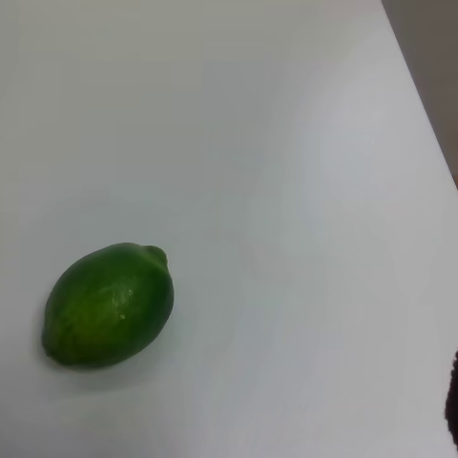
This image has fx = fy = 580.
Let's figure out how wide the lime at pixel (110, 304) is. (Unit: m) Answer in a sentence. The real-world width of the lime at pixel (110, 304) is close to 0.076 m.
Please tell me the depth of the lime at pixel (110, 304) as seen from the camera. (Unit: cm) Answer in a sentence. The range from the camera to the lime at pixel (110, 304) is 33.5 cm.
